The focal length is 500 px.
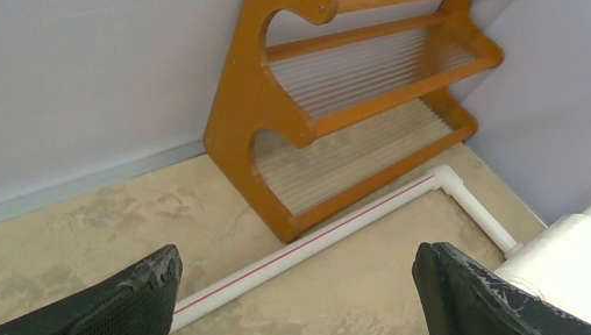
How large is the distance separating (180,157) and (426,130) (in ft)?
1.44

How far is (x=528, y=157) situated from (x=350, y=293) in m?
0.46

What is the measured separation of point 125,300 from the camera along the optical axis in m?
0.11

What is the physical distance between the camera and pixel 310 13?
48.0 cm

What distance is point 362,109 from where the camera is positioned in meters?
0.60

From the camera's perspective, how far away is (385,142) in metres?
0.82

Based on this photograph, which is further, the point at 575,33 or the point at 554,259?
the point at 575,33

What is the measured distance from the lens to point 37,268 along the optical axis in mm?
529

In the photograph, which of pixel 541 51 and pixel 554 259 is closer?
pixel 554 259

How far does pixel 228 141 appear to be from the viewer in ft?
2.13

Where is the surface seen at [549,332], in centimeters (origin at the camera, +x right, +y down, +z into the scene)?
(4.3, 2.8, 8.1)

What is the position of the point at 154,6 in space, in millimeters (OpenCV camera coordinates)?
(-132, -151, 482)

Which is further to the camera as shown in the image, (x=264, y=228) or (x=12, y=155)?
(x=264, y=228)

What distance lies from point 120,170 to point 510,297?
59.2 cm

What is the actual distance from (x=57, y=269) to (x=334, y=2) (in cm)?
38.8

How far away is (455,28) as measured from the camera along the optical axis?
0.88 metres

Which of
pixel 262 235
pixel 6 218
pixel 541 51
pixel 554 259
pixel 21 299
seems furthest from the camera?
pixel 541 51

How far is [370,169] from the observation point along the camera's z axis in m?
0.77

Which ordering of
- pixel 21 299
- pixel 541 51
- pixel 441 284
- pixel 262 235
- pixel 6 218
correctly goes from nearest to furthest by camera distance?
pixel 441 284, pixel 21 299, pixel 6 218, pixel 262 235, pixel 541 51

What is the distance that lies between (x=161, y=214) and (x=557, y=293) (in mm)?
502

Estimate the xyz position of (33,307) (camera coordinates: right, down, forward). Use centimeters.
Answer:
(-25.4, 13.6, 50.3)

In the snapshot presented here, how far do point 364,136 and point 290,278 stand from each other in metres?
0.31

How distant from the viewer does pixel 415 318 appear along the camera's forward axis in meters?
0.62
